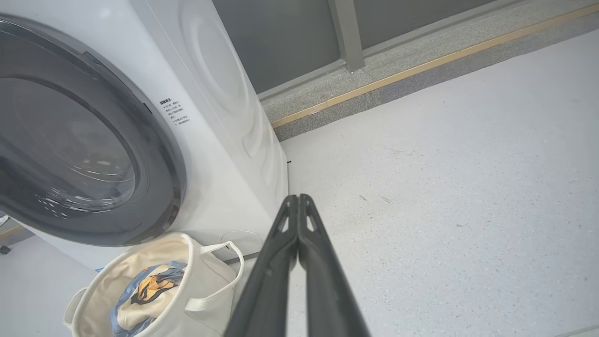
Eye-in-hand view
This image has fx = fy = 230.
Input: What's the depth to the surface at 507,121 (mm)? Leave out the unit.
Output: 740
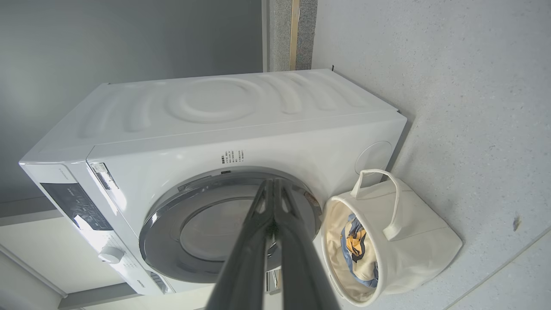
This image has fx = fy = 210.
Input: What's the depth to the surface at 373,112 (mm)? Leave out the unit.
Output: 531
